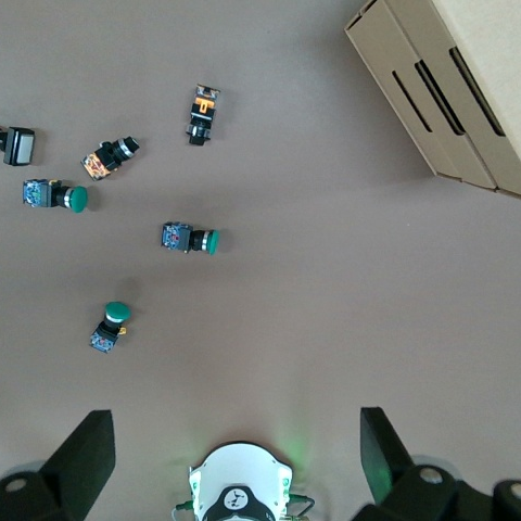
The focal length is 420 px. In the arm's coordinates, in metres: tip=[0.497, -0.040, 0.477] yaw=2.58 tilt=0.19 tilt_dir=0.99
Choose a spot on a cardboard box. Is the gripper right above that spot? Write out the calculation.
Cardboard box: pixel (495, 84)
Spot straight below the gripper: (255, 205)
Gap right in the image ≈ 0.204 m
Gap up in the image ≈ 0.140 m
Image right, in the arm's axes = (cos(yaw), sin(yaw)) = (cos(2.58), sin(2.58)) = (-0.846, 0.533)
Image up, in the arm's axes = (-sin(yaw), cos(yaw)) = (-0.533, -0.846)
Move = gap right × image right + gap up × image up = 0.204 × (-0.846, 0.533) + 0.140 × (-0.533, -0.846) = (-0.247, -0.010) m
Goal = tip + move = (0.497, -0.040) + (-0.247, -0.010) = (0.250, -0.050) m
Distance to move = √((-0.247)² + (-0.010)²) = 0.247 m
Lined up (within 0.02 m)? 0.247 ≥ 0.02, so no
